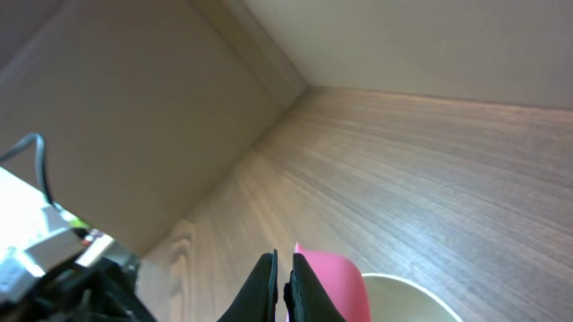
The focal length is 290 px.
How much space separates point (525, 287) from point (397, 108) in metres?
0.36

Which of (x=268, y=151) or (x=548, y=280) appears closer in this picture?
(x=548, y=280)

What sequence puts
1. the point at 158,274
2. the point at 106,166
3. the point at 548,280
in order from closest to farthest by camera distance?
the point at 548,280 < the point at 158,274 < the point at 106,166

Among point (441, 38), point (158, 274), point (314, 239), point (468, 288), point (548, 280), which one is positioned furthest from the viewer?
point (158, 274)

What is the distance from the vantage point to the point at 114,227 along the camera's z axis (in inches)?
34.76

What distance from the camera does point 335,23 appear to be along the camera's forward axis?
53.7cm

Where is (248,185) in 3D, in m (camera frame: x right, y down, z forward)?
(-0.090, 0.064, 0.748)

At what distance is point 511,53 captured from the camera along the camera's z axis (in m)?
0.32

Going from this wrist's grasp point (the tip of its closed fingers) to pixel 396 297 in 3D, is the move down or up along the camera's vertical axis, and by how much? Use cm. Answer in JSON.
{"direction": "down", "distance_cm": 7.3}

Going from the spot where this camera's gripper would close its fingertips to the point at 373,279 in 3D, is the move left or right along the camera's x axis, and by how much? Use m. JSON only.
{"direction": "right", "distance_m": 0.073}

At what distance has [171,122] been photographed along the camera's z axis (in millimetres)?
842

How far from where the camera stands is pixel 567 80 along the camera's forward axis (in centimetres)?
29.5

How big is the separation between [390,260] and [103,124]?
80.6 cm

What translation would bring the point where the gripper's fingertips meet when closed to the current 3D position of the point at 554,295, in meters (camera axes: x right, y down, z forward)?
(0.217, 0.073, 0.136)

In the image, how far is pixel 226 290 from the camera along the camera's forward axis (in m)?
0.52

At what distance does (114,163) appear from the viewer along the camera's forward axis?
2.731 feet

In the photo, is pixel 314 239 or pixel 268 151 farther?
pixel 268 151

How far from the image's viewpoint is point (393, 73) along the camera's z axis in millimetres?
524

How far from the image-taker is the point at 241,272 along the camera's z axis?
1.726 feet

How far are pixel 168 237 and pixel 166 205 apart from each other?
0.10 meters

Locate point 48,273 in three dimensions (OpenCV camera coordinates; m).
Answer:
(-0.168, 0.081, 0.205)

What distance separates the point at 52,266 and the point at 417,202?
37.8 centimetres

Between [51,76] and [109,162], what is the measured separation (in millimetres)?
259

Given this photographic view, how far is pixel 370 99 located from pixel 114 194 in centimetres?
76.2

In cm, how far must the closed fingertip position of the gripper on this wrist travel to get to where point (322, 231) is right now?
37.5

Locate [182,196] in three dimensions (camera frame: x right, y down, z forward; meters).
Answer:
(-0.317, 0.112, 0.907)
